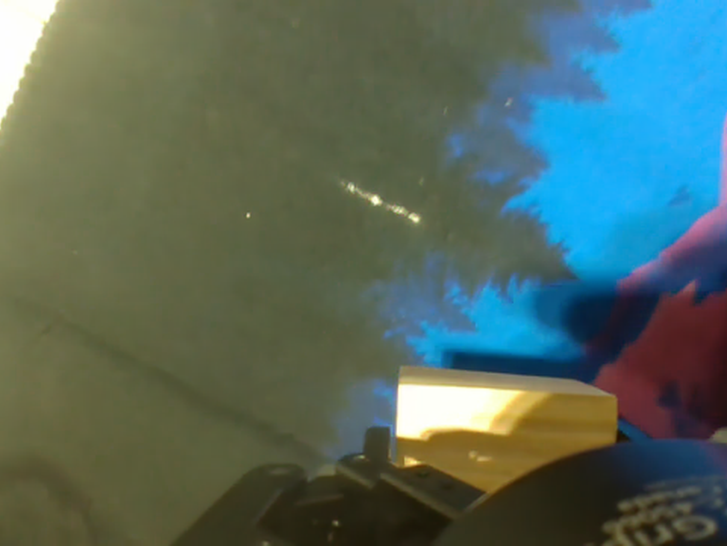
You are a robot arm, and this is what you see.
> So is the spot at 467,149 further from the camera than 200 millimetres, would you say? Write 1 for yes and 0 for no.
1
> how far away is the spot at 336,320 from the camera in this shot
Close to 36.8 centimetres.
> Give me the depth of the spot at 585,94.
Estimated at 34.3 centimetres.
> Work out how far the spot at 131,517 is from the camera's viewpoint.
The depth is 39.1 centimetres.
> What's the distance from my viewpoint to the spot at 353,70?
The camera is 35.7 centimetres from the spot at 353,70.
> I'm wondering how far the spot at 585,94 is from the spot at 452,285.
About 11.7 centimetres.
